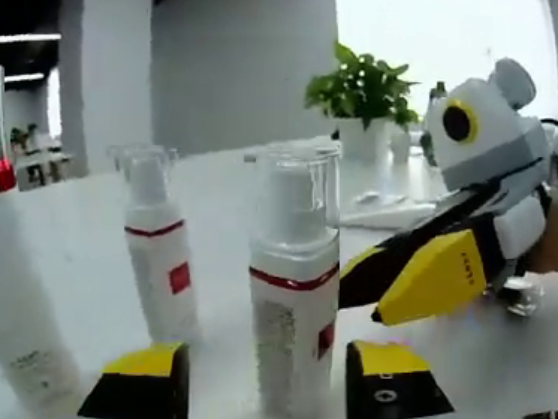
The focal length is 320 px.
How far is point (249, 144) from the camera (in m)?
3.00
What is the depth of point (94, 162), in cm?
236.9
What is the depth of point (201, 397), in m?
0.14
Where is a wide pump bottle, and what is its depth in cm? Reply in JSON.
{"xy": [295, 280], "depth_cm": 10.3}
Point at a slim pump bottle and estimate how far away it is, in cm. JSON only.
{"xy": [157, 258], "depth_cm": 15.5}
